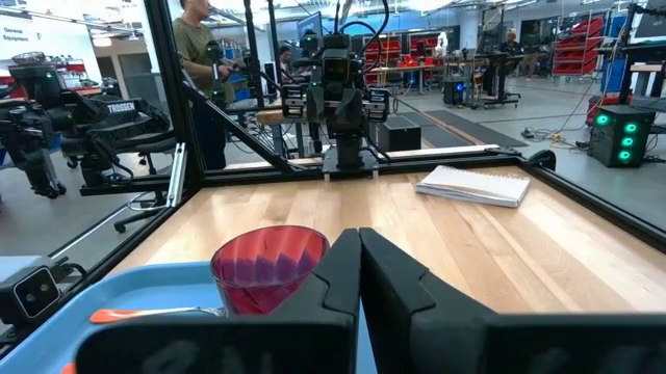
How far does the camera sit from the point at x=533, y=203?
57.3 cm

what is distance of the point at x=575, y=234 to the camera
46.5 cm

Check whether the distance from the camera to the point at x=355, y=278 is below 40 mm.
no

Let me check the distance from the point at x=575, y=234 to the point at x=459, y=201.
18.5 cm

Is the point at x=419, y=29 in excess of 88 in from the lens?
yes

